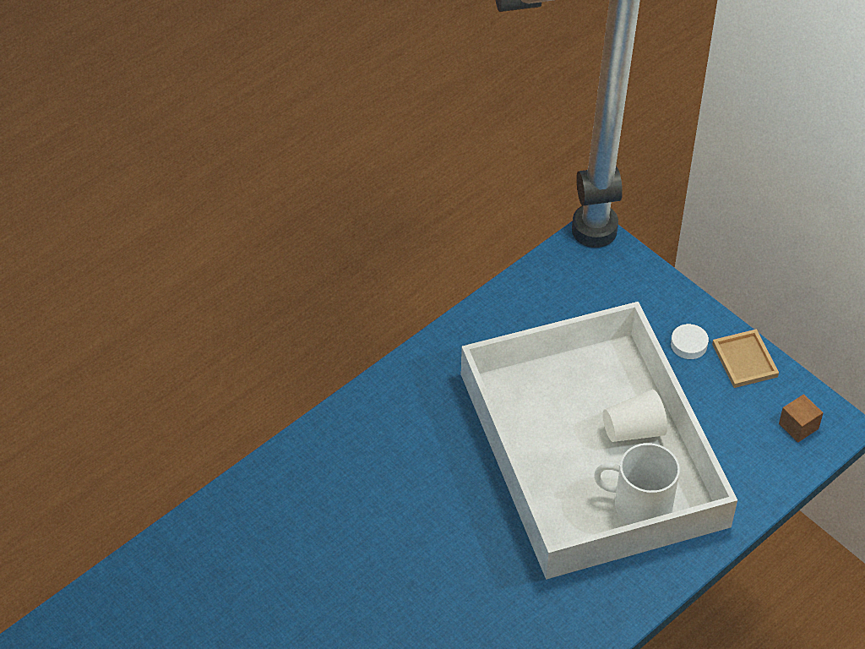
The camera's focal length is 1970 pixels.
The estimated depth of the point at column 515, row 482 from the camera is 298 cm.
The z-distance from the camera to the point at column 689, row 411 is 304 cm.
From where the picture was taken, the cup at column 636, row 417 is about 304 cm away.
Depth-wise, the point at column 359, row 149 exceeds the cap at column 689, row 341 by 139 cm.
